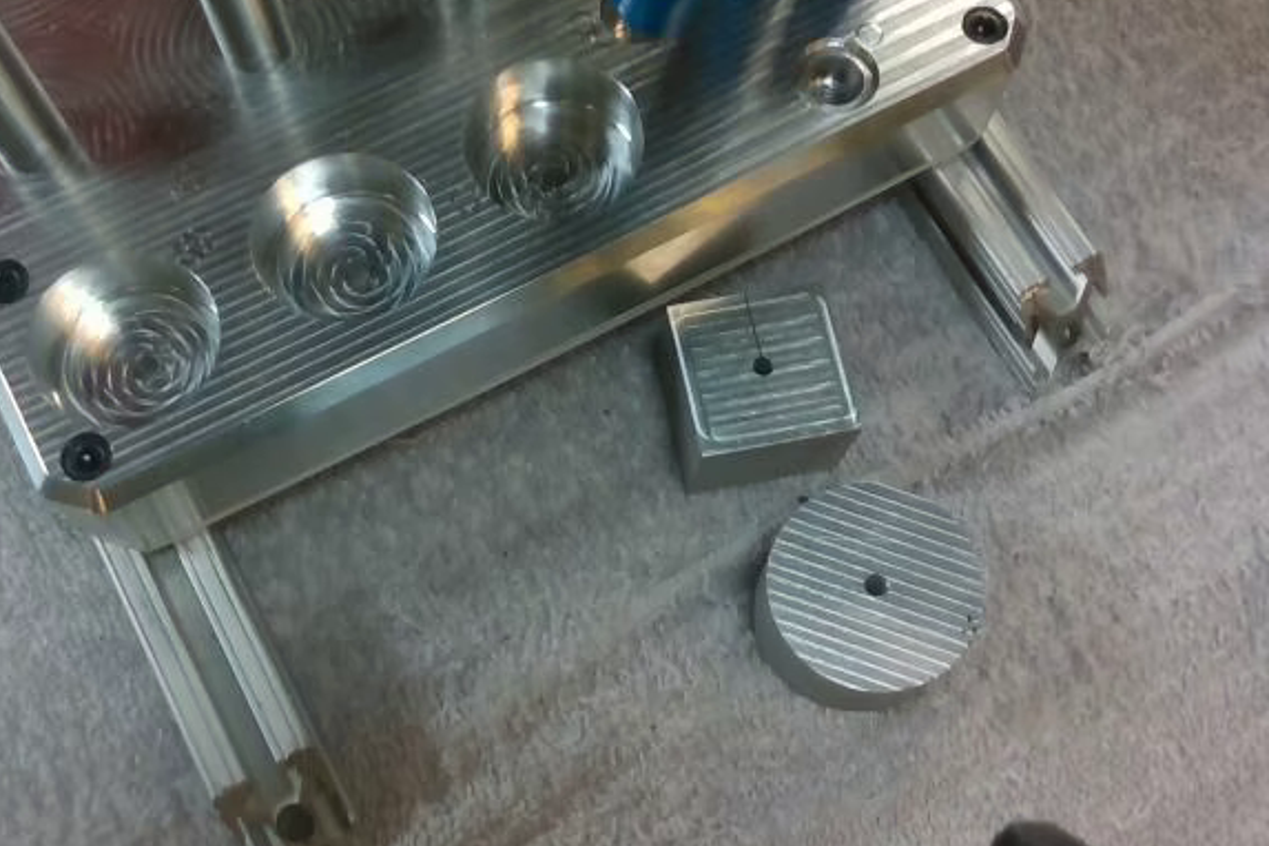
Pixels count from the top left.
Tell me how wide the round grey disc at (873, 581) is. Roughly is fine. My estimate is 2 inches.
